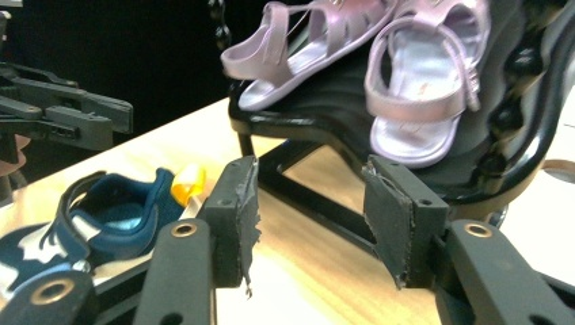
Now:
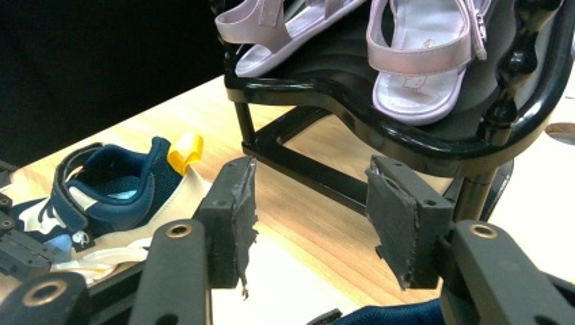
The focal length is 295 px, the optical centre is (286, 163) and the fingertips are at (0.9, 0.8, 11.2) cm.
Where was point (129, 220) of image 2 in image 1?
[131, 250]
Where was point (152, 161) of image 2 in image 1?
[156, 193]
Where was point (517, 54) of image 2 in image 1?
[504, 113]
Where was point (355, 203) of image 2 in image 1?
[353, 237]
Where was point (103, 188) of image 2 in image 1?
[106, 218]
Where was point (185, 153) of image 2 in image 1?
[188, 185]
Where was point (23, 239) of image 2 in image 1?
[24, 266]
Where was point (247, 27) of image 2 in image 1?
[252, 64]
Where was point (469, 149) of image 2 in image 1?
[463, 195]
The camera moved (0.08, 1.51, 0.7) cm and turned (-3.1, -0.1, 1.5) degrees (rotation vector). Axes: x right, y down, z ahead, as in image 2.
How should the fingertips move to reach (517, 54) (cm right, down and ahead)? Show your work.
Match in image 1: (504, 113)
Lens distortion: small
Without the rotation = (504, 113) rotated by (3.1, 0.1, -1.5) degrees = (506, 91)
Shift in y = 91 − 54 = 37 px
Pixels from centre = 91 − 163 = -72 px
Depth = (focal length × move down − pixels from centre × move ahead) ÷ shift = (295 × 1.51 − (-72) × 0.7) ÷ 37 = (445.45 − (-50.4)) ÷ 37 = 495.85 ÷ 37 = 13.4 cm
Right of the camera = (x − centre x) × depth ÷ focal length = (517 − 286) × 13.4 ÷ 295 = 10.5 cm
Down from the camera = (y − centre y) × depth ÷ focal length = (54 − 163) × 13.4 ÷ 295 = -5.0 cm
From the fingertips = (right, down, depth) − fingertips = (10.5, -5.0, 13.4) − (0.9, 0.8, 11.2) = (9.6, -5.8, 2.2) cm
Is that point where the fingertips would close? no
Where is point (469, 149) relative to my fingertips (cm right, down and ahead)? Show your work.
Match in image 1: (463, 195)
Lens distortion: small
Without the rotation = (463, 195) rotated by (3.1, 0.1, -1.5) degrees = (464, 174)
Shift in y = 174 − 149 = 25 px
Pixels from centre = 174 − 163 = 11 px
Depth = (focal length × move down − pixels from centre × move ahead) ÷ shift = (295 × 1.51 − 11 × 0.7) ÷ 25 = (445.45 − 7.7) ÷ 25 = 437.75 ÷ 25 = 17.5 cm
Right of the camera = (x − centre x) × depth ÷ focal length = (469 − 286) × 17.5 ÷ 295 = 10.9 cm
Down from the camera = (y − centre y) × depth ÷ focal length = (149 − 163) × 17.5 ÷ 295 = -0.8 cm
From the fingertips = (right, down, depth) − fingertips = (10.9, -0.8, 17.5) − (0.9, 0.8, 11.2) = (10.0, -1.6, 6.3) cm
Is that point where the fingertips would close? no
